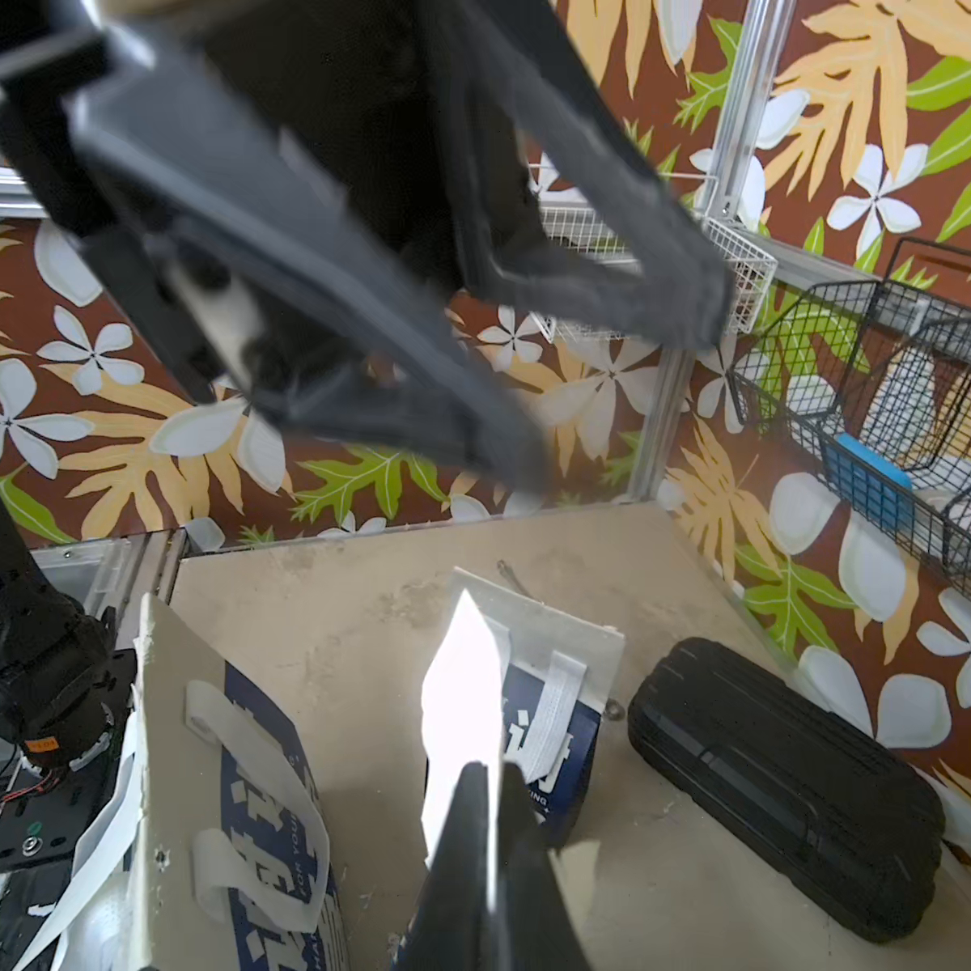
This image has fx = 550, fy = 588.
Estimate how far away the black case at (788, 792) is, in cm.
51.1
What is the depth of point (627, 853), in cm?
47.4
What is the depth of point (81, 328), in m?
0.597
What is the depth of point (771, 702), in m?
0.528
